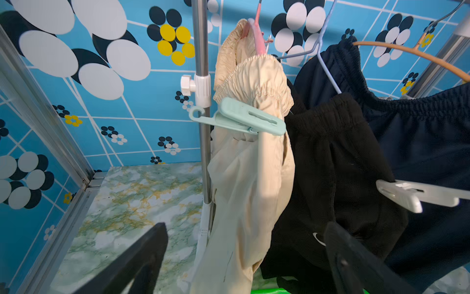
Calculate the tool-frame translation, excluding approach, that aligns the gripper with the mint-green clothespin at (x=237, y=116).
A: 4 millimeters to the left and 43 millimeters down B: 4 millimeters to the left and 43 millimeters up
B: 4 millimeters to the left and 43 millimeters up

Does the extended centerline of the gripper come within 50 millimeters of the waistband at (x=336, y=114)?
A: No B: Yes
A: No

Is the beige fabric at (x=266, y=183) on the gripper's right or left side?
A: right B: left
A: right

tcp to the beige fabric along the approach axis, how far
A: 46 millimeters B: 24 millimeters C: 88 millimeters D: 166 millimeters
A: 46 millimeters

